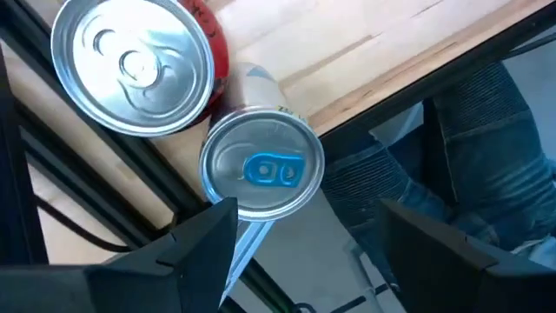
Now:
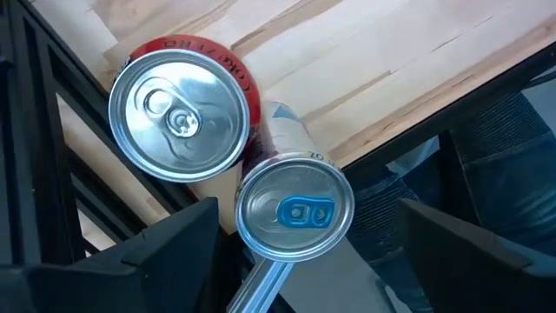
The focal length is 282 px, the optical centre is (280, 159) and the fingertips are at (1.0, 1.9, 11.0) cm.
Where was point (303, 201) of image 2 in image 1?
[271, 158]
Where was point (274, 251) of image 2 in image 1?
[242, 208]
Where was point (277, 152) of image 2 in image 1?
[245, 105]
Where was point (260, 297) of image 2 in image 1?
[235, 260]
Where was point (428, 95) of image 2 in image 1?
[410, 61]
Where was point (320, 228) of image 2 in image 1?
[289, 186]
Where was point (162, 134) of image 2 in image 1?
[117, 81]
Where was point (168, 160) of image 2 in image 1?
[125, 112]
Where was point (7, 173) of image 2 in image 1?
out of view
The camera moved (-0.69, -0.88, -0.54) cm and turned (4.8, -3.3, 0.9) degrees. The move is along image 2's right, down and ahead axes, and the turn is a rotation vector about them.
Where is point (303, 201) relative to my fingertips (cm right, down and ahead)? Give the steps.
In image 1: (271, 158)
Lens distortion: small
Corrected for the turn = (271, 158) rotated by (-4.8, 3.3, -0.9) degrees = (287, 182)
Disparity in y = 182 - 201 = -19 px
Pixels from centre = 182 - 159 = 23 px
Depth = (focal length · move down - pixels from centre · move ahead) / disparity = (282 · (-0.88) - 23 · (-0.54)) / (-19) = (-248.16 - (-12.42)) / (-19) = -235.74 / (-19) = 12.4 cm
Right of the camera = (x - centre x) · depth / focal length = (303 - 280) · 12.4 / 282 = 1.0 cm
Down from the camera = (y - centre y) · depth / focal length = (201 - 159) · 12.4 / 282 = 1.8 cm
From the fingertips = (right, down, depth) - fingertips = (1.0, 1.8, 12.4) - (1.0, 1.9, 11.0) = (0.0, -0.1, 1.4) cm
Would the fingertips close on that exact spot? maybe
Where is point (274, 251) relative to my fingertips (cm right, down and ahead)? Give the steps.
In image 1: (242, 208)
Lens distortion: small
Corrected for the turn = (242, 208) rotated by (-4.8, 3.3, -0.9) degrees = (259, 233)
Disparity in y = 233 - 251 = -18 px
Pixels from centre = 233 - 159 = 74 px
Depth = (focal length · move down - pixels from centre · move ahead) / disparity = (282 · (-0.88) - 74 · (-0.54)) / (-18) = (-248.16 - (-39.96)) / (-18) = -208.2 / (-18) = 11.6 cm
Right of the camera = (x - centre x) · depth / focal length = (274 - 280) · 11.6 / 282 = -0.2 cm
Down from the camera = (y - centre y) · depth / focal length = (251 - 159) · 11.6 / 282 = 3.8 cm
From the fingertips = (right, down, depth) - fingertips = (-0.2, 3.8, 11.6) - (1.0, 1.9, 11.0) = (-1.2, 1.9, 0.6) cm
Would the fingertips close on that exact spot? no
